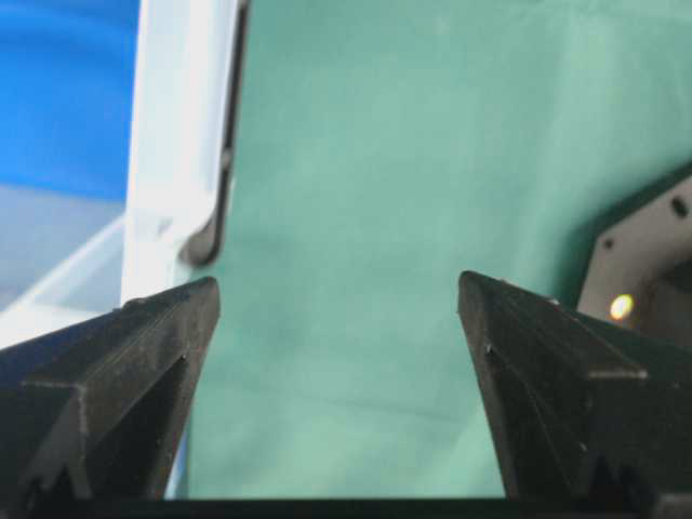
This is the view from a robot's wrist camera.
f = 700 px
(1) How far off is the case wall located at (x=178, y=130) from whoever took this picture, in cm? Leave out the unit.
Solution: 21.4
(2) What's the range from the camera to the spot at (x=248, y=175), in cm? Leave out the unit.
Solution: 38.5
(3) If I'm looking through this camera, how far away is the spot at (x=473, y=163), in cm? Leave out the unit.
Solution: 38.2
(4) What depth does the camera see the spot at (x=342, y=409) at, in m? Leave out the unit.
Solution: 0.428
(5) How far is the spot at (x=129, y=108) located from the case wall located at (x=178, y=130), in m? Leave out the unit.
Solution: 0.145
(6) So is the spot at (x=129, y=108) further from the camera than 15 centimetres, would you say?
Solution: Yep.
